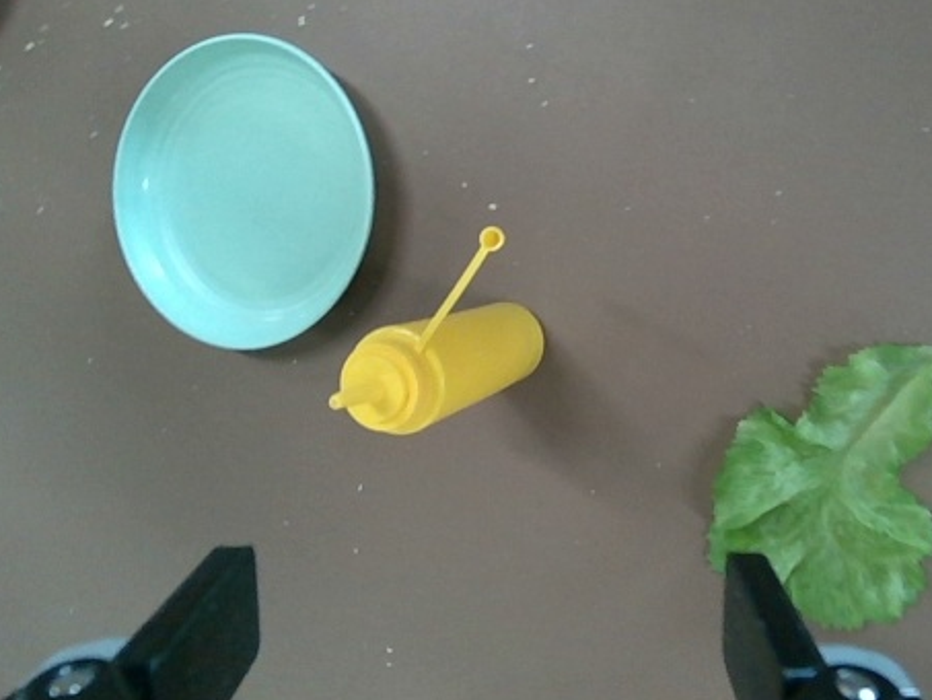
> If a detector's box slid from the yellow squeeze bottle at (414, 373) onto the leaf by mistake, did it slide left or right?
Right.
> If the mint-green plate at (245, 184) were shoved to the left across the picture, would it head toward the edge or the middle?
The edge.
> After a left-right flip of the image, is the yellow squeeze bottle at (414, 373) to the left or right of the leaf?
Right.
